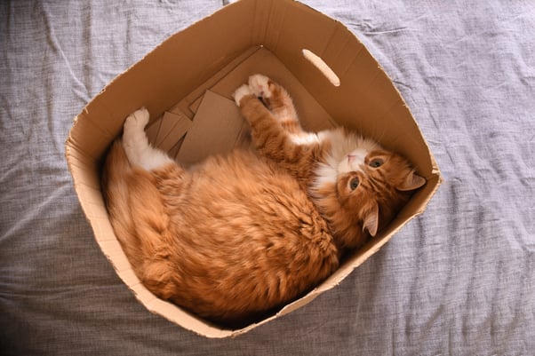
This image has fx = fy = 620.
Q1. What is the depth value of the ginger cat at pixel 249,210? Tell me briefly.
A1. Looking through the camera, the ginger cat at pixel 249,210 is about 0.767 meters away.

